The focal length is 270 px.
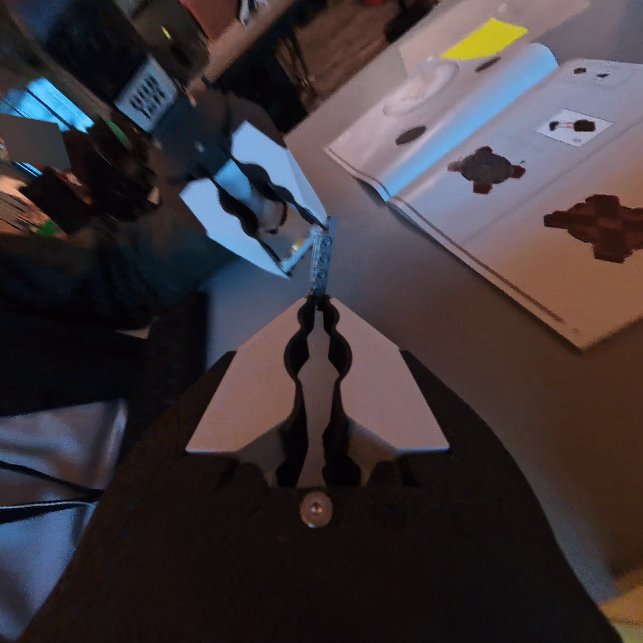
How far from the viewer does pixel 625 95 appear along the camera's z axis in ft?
0.600

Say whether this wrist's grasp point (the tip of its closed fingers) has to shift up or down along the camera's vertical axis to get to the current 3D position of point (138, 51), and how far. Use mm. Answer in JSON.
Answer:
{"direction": "up", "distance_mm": 149}

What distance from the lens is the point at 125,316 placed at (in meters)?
0.387

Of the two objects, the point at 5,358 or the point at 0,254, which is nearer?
the point at 5,358

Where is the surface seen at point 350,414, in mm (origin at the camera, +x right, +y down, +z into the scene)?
(8, 25, 73)

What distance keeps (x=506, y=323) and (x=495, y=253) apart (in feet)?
0.173

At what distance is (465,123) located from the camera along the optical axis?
9.69 inches

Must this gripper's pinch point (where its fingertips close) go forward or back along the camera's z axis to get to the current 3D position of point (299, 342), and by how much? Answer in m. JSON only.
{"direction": "back", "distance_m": 0.051}

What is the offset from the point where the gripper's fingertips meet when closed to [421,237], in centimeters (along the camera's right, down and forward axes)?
(8.3, -5.5, 6.6)

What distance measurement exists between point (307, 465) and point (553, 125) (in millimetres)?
302

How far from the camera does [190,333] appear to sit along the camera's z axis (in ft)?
0.998

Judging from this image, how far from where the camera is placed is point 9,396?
0.257 meters

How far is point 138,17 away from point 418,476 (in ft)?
23.077

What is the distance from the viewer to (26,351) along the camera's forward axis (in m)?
0.278

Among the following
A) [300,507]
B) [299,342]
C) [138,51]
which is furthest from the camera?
[138,51]

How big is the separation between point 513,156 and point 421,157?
0.078m

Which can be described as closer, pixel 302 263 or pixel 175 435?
pixel 175 435

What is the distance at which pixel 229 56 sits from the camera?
1117 millimetres

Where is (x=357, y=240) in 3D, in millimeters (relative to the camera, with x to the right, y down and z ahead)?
(35, -77, 257)

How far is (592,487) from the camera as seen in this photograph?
0.360ft

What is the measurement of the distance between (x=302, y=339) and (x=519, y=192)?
0.196m

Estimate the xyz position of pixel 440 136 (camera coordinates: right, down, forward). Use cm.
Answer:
(11.1, -17.2, 25.2)

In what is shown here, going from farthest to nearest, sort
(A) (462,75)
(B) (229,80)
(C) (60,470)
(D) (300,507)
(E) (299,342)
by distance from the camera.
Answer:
(B) (229,80) > (A) (462,75) > (C) (60,470) > (E) (299,342) > (D) (300,507)

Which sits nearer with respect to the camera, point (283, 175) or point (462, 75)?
point (283, 175)

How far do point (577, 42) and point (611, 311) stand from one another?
266 mm

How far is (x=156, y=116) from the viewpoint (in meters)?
0.199

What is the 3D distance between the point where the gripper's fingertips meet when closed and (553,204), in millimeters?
164
